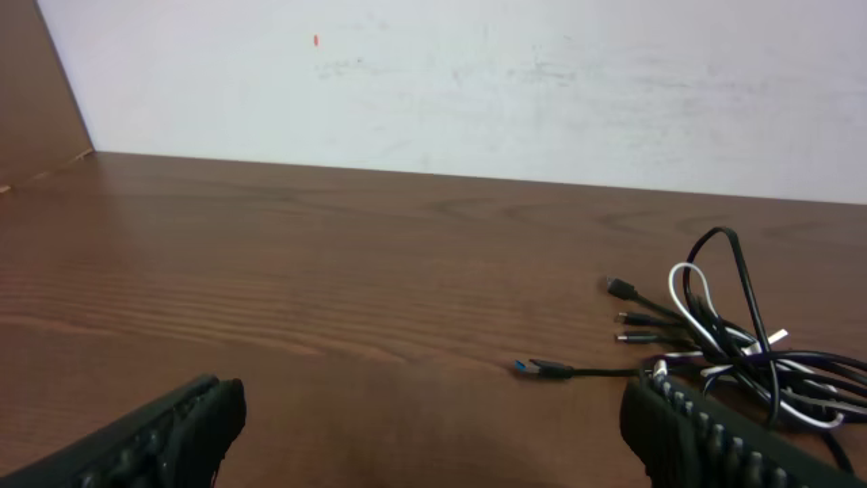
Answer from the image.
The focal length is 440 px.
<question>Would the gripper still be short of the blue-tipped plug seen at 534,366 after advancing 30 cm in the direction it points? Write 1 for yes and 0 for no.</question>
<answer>0</answer>
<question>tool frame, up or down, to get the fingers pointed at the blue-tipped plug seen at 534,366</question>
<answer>down</answer>
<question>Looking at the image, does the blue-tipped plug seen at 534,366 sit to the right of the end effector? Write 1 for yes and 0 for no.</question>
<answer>1</answer>
